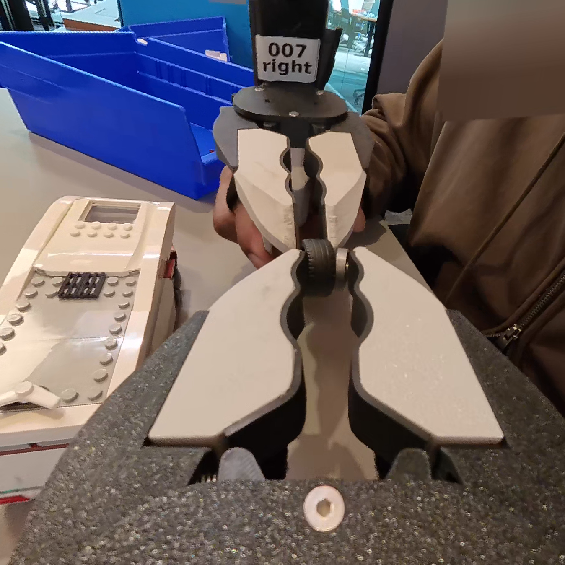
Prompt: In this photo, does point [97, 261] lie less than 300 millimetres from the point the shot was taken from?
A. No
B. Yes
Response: B. Yes

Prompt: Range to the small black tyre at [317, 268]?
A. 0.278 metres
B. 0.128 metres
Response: B. 0.128 metres

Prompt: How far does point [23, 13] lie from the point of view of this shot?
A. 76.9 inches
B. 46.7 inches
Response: B. 46.7 inches

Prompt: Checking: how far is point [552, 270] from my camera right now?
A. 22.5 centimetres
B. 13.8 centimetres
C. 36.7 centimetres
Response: A. 22.5 centimetres

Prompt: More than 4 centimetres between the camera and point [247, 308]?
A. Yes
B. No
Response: A. Yes

